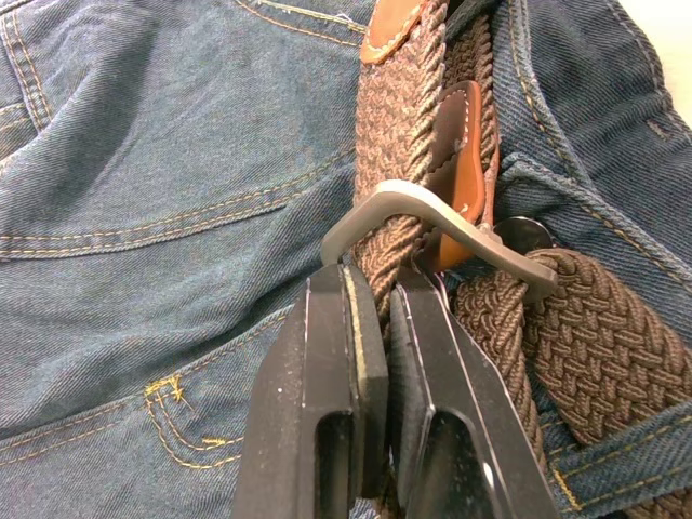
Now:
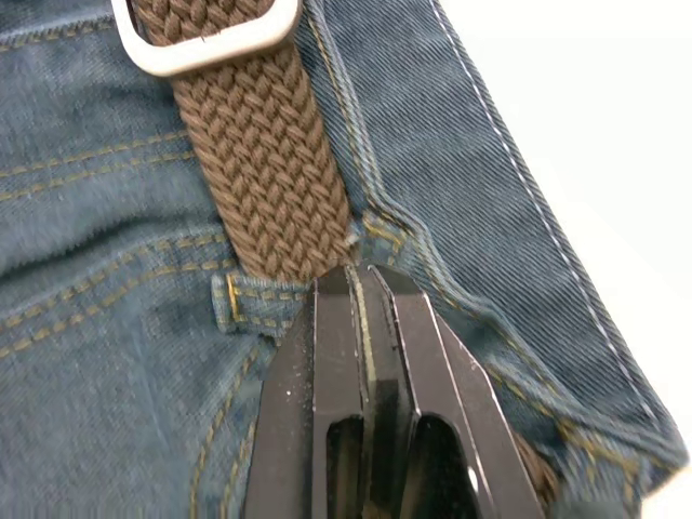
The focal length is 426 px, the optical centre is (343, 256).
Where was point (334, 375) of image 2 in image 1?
moved
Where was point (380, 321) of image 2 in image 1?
moved
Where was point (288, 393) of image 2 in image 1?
on the gripper
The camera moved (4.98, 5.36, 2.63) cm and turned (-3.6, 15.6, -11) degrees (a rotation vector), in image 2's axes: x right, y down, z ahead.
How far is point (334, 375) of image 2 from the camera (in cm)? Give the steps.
In image 1: it moved, so can't triangulate
Estimated depth ≈ 6.0 cm
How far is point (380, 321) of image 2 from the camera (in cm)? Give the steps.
In image 1: it moved, so can't triangulate
Estimated depth ≈ 6.9 cm
